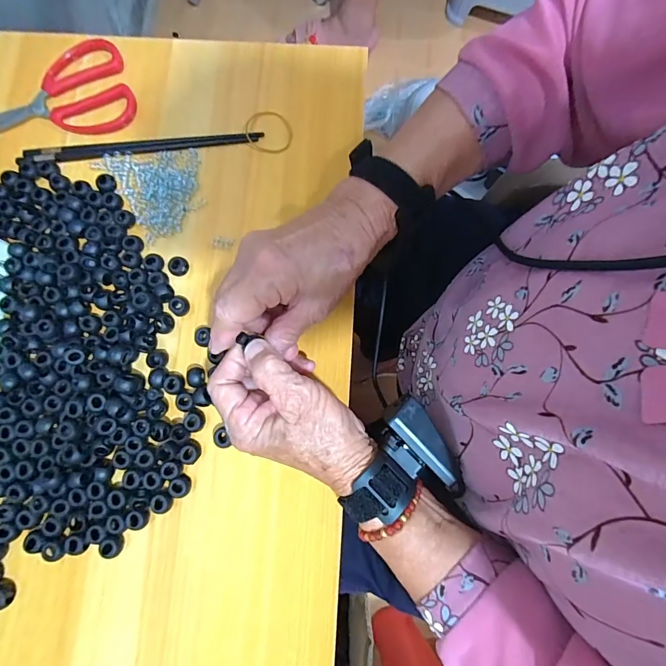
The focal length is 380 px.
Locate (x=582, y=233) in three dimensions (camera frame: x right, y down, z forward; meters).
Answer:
(0.146, -0.058, 0.221)

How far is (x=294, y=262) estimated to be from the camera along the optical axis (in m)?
0.240

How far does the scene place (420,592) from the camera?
0.790 ft

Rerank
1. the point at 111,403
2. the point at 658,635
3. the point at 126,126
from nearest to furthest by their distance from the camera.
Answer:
the point at 658,635 < the point at 111,403 < the point at 126,126

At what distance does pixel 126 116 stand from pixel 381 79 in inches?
33.70

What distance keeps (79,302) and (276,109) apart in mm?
267

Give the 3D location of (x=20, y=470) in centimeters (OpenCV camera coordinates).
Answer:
(-25.9, 11.4, 31.5)

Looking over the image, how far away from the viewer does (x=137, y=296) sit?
0.328 m

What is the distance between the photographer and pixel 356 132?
1.250ft

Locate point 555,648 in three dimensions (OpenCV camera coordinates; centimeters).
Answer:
(12.3, 17.4, 20.9)

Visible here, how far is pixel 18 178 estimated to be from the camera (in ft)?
1.196

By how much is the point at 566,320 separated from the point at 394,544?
0.577 feet

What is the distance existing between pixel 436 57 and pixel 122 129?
989 millimetres

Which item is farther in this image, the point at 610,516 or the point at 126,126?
the point at 126,126

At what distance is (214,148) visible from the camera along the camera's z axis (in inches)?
15.02

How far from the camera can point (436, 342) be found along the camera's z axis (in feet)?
1.183

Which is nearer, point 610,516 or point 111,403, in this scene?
point 610,516

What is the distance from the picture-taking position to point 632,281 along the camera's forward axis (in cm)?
18.6

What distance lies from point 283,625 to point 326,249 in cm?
29.8

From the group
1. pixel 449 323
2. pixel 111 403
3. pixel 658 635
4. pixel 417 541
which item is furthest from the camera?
pixel 449 323

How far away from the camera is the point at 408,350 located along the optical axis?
0.433 m

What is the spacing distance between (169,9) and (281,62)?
3.367ft

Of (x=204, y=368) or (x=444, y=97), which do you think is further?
(x=204, y=368)
